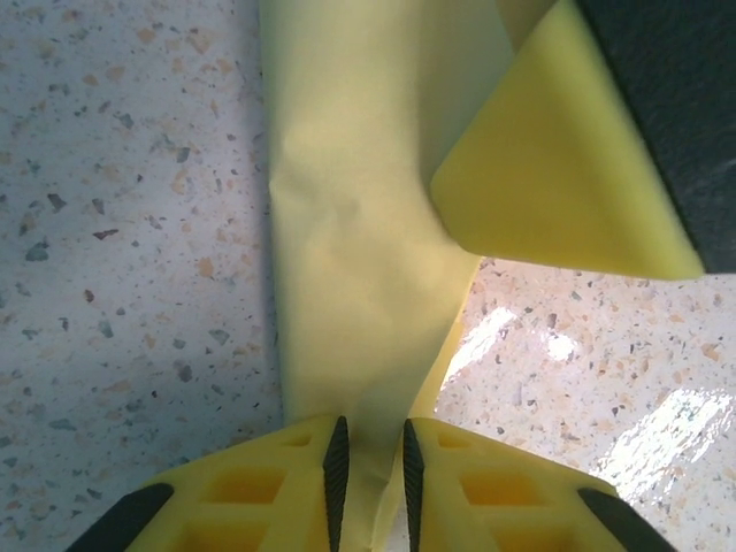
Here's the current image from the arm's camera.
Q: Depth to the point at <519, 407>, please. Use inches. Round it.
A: 4 in.
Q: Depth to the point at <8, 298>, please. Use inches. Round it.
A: 3 in.
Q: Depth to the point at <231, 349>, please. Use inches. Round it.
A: 4 in.
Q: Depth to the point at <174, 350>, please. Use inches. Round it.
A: 3 in.
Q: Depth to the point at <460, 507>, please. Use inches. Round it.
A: 2 in.
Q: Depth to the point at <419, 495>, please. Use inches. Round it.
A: 3 in.
